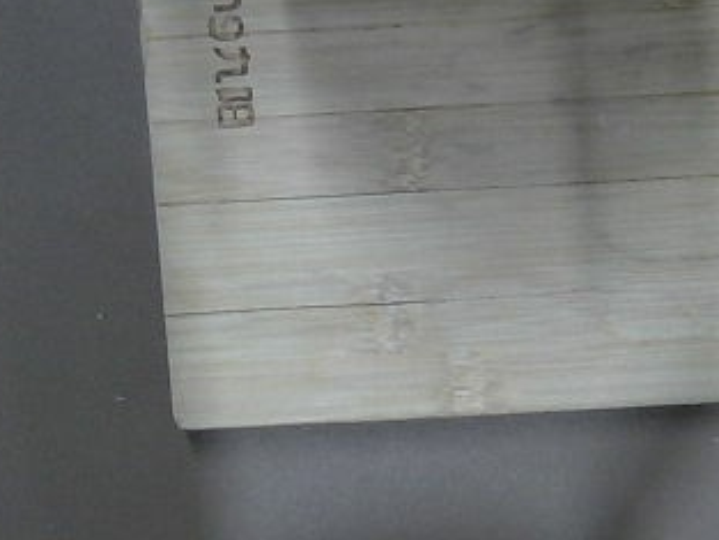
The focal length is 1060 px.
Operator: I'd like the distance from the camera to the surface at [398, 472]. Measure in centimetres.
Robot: About 31.7 cm.
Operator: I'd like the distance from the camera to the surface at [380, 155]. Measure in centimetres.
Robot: About 29.2 cm.
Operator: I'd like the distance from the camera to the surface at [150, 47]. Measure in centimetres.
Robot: About 29.1 cm.
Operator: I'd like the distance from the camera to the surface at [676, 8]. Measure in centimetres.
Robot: About 28.6 cm.
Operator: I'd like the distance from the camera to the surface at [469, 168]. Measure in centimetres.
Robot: About 29.2 cm.
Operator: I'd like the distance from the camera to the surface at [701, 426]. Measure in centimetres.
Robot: About 31.3 cm.
